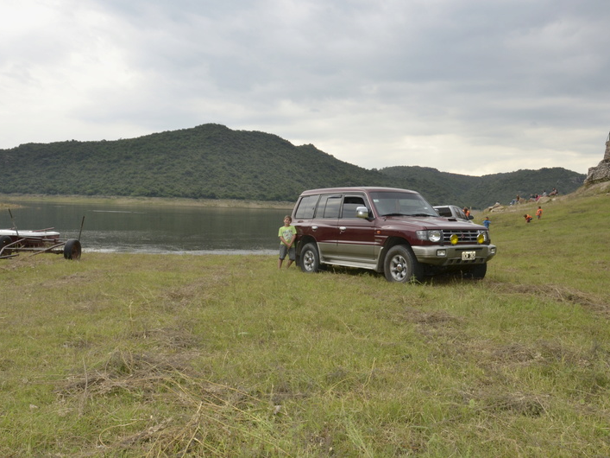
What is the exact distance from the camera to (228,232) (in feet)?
137

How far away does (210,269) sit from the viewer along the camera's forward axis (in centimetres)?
1423

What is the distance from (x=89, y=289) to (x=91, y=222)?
42774 millimetres

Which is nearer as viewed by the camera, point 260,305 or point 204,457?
point 204,457

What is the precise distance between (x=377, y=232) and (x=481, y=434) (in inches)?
287

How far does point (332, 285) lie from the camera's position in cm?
958

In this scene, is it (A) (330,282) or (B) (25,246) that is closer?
(A) (330,282)

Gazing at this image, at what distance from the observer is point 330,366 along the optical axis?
14.5ft

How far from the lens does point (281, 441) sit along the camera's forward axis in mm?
2956

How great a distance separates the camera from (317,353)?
4850 millimetres

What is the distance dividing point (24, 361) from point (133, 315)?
2.24 metres

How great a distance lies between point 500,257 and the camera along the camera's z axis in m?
16.8

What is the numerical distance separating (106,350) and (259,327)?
188 centimetres

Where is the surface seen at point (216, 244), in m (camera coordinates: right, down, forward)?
(-6.03, 1.04, 31.66)

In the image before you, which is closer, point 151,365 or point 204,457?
point 204,457

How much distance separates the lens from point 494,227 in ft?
108

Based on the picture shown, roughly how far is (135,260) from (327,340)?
44.9 feet

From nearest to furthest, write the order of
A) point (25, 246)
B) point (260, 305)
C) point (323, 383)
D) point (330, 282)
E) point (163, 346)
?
point (323, 383), point (163, 346), point (260, 305), point (330, 282), point (25, 246)

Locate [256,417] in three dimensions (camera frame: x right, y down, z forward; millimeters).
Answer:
(-345, 1342, 3303)

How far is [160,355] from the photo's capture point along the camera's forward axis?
4699 mm

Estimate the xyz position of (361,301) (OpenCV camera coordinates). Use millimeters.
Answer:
(949, 1207, 7822)

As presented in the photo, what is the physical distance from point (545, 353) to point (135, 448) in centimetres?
418

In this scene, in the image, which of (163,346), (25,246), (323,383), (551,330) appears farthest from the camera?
(25,246)
